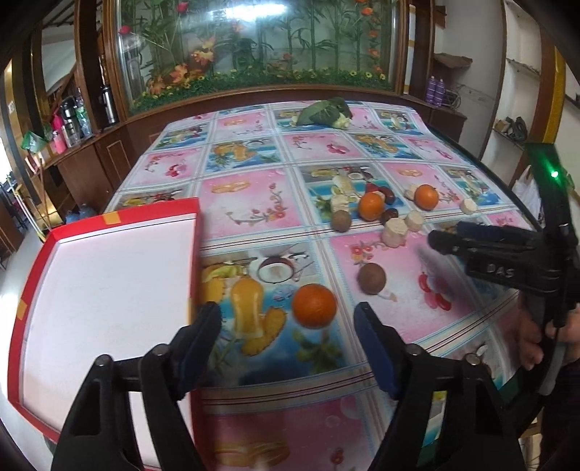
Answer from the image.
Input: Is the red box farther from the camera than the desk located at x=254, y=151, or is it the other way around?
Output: My answer is the desk.
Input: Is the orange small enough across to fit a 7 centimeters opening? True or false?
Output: true
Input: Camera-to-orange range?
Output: That's 14.9 centimeters.
